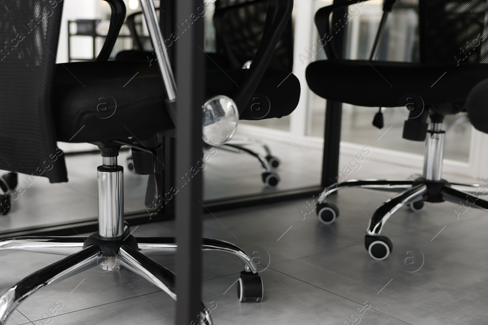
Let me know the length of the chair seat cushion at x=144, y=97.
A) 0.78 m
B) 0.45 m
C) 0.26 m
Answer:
B) 0.45 m
